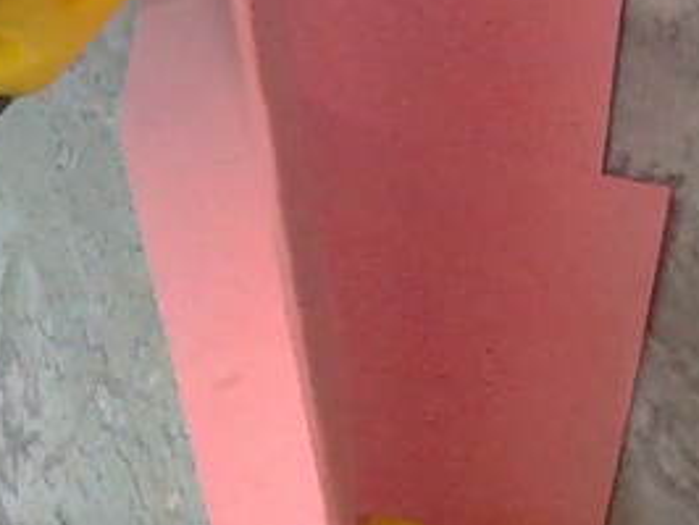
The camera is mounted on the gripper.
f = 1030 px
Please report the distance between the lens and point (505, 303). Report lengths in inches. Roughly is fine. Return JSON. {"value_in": 4}
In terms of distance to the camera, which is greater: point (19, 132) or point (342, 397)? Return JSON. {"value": "point (19, 132)"}
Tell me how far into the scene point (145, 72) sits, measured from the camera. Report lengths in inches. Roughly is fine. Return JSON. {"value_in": 6}
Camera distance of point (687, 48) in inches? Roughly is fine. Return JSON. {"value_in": 3}
